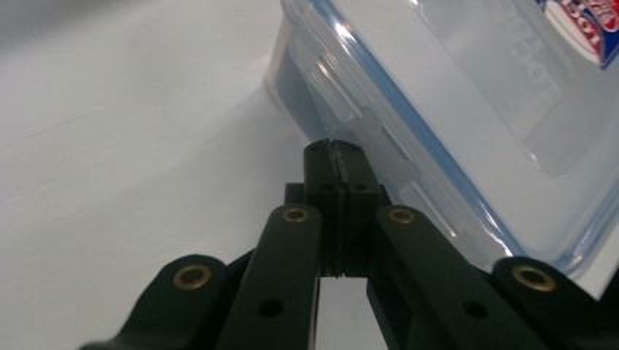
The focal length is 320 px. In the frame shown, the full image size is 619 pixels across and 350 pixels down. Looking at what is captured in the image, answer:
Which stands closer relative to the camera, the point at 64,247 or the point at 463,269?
the point at 463,269

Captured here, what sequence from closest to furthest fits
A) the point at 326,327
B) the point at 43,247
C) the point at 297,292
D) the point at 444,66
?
1. the point at 297,292
2. the point at 43,247
3. the point at 326,327
4. the point at 444,66

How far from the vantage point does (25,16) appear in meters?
0.119

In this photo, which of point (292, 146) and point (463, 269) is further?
point (292, 146)

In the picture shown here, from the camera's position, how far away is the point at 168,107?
12.8 cm

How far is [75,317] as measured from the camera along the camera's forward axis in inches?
4.14

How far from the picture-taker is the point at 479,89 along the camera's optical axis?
7.29 inches

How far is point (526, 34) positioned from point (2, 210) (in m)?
0.285

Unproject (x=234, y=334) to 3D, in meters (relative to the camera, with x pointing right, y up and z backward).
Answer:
(-0.011, -0.024, -0.048)

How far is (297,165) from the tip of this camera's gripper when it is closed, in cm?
2.6

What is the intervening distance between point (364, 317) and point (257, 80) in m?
0.114

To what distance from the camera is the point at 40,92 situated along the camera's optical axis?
115 millimetres

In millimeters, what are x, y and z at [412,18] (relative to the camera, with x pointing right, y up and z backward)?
(59, 90, -180)

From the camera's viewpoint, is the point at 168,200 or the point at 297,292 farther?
the point at 168,200

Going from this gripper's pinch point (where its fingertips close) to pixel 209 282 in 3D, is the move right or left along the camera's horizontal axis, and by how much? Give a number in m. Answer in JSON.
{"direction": "left", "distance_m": 0.024}

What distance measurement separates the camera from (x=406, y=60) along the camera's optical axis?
172mm

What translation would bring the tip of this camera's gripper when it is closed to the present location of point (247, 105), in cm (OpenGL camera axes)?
(-3.2, 2.6, -3.1)

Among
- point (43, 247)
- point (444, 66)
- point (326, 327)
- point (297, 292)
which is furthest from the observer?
point (444, 66)

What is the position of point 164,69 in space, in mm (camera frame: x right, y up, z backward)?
(-60, 44, -131)

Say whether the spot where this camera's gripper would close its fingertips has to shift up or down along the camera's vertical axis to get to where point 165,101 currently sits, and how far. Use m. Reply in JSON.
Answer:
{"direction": "up", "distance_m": 0.025}

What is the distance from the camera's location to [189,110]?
0.130 metres

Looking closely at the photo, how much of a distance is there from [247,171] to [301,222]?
61 millimetres

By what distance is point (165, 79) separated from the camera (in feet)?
0.426

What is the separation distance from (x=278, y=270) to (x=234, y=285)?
0.011 meters

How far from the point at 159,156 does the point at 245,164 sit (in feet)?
0.109

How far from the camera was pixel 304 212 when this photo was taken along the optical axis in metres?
0.082
